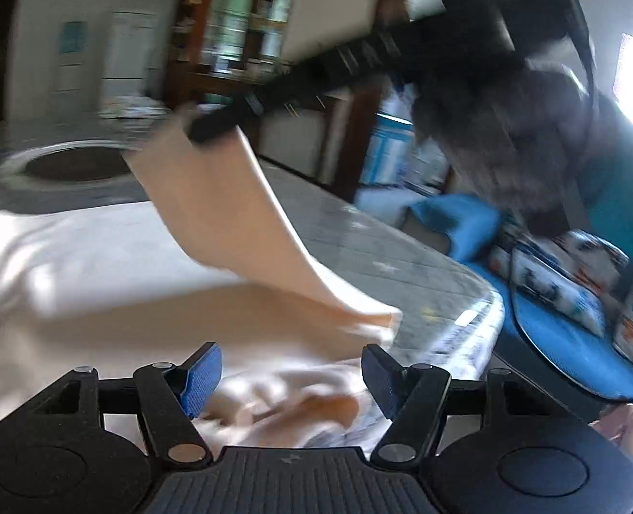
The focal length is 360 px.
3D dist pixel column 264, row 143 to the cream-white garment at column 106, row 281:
292.6 cm.
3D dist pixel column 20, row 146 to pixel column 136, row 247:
55.0 cm.
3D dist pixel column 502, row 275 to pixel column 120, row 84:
416.2 cm.
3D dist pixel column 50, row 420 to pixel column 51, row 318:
19.1 cm.
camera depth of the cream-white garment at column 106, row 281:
25.7 cm.
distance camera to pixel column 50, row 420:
5.7 cm.
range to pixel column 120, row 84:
335.5 cm.
